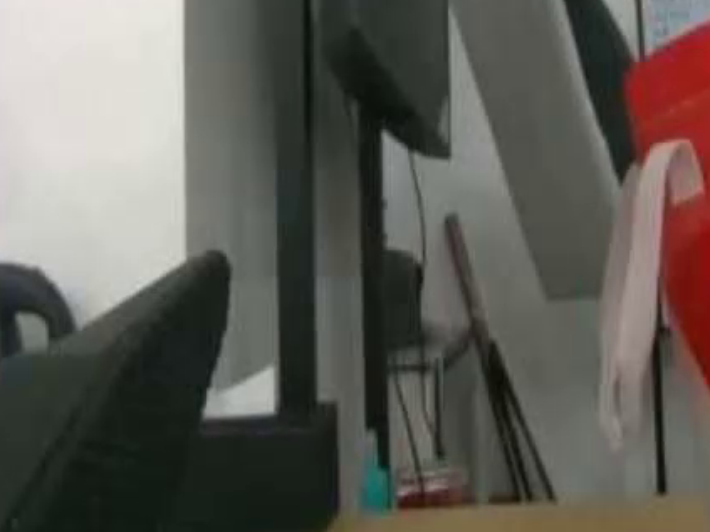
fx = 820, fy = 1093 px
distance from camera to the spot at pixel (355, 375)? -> 156.9 cm.
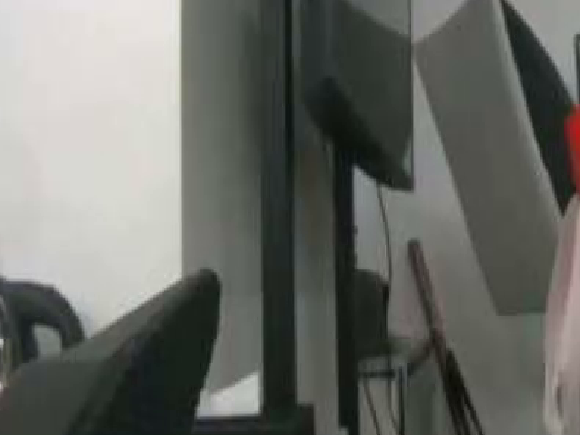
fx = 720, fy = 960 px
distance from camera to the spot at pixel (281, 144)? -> 110.6 cm.
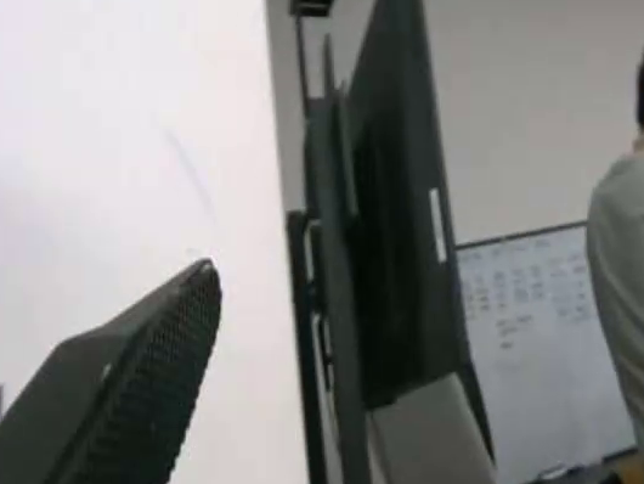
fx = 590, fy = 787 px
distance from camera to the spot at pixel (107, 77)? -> 88.8 cm.
